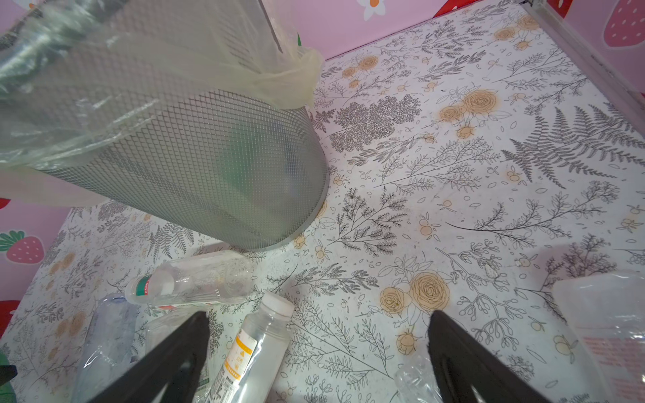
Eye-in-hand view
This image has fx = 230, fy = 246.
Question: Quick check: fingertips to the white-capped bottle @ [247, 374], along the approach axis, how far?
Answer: Roughly 0.069 metres

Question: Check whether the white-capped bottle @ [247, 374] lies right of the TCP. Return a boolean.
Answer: False

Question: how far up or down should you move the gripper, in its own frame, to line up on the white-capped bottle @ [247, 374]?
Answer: Down by 0.167 metres

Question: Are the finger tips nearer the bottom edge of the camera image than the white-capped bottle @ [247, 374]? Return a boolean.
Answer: False

